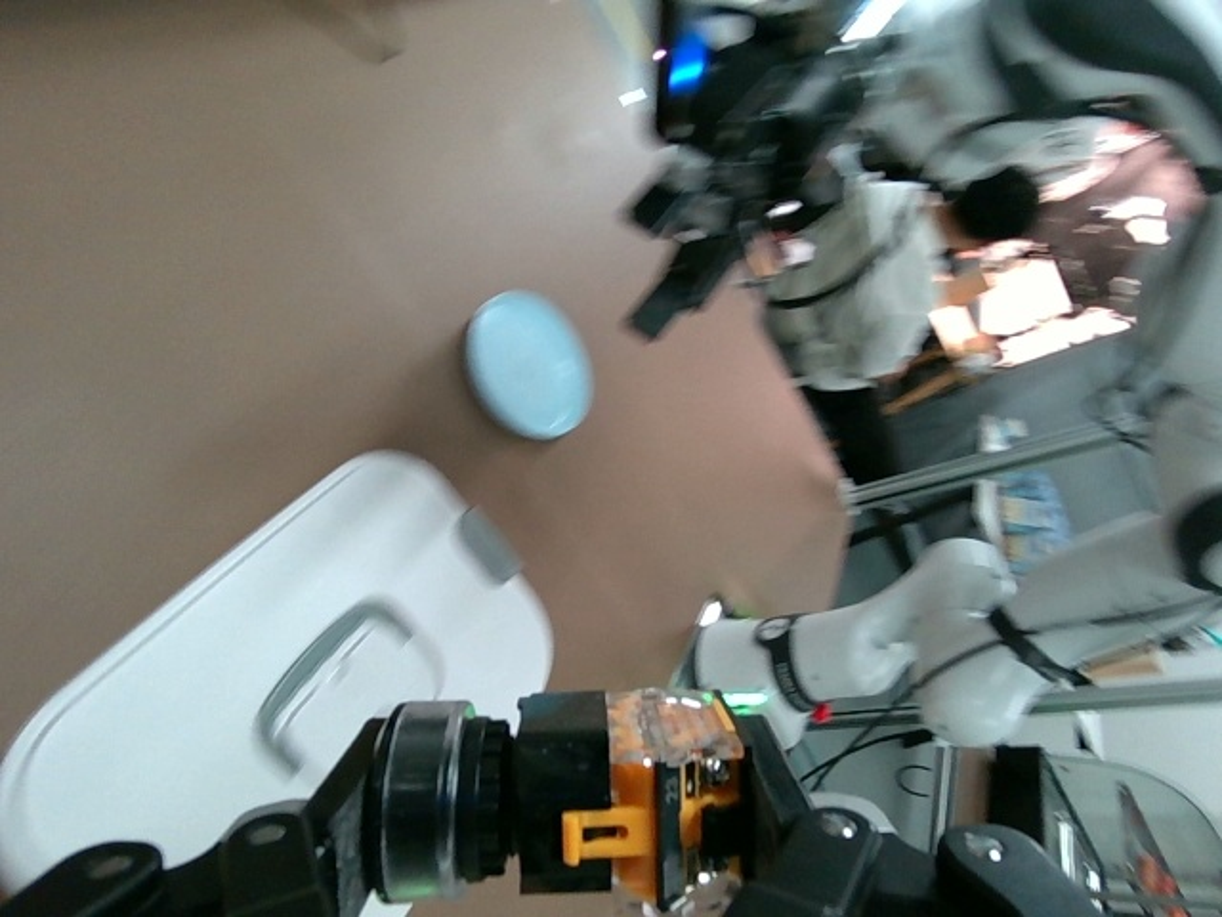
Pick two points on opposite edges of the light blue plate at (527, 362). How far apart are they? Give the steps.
Physical size ≈ 18.8 cm
Edge pixels: (495, 299), (562, 434)
Size in pixels = √((562 - 495)² + (434 - 299)²) = 151 px
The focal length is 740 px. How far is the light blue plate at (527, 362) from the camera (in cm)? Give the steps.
Distance from the camera = focal length × physical size / size in pixels = 740 × 18.8 / 151 = 92.1 cm
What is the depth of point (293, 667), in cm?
46.2
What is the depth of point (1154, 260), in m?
0.491
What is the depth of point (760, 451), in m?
1.391
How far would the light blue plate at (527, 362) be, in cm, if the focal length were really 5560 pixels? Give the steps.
Distance from the camera = focal length × physical size / size in pixels = 5560 × 18.8 / 151 = 692.2 cm
